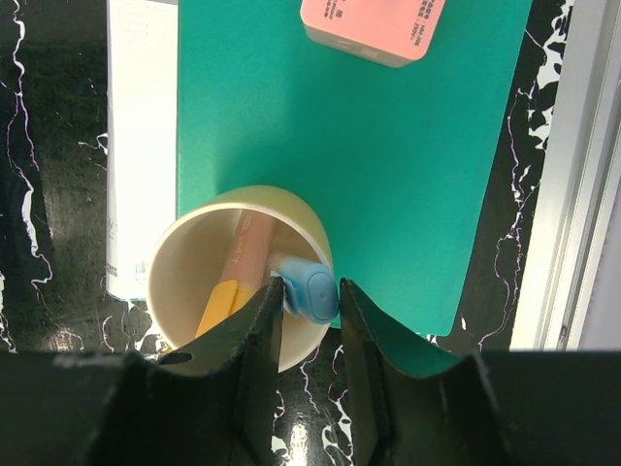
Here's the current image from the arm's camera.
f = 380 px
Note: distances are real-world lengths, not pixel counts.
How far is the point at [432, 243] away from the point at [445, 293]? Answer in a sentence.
I'd say 3.9 cm.

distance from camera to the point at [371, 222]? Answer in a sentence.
The point at [371, 222] sits about 25.2 cm away.

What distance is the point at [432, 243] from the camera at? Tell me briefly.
25.5 cm.

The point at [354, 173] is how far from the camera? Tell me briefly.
24.3 cm or so.

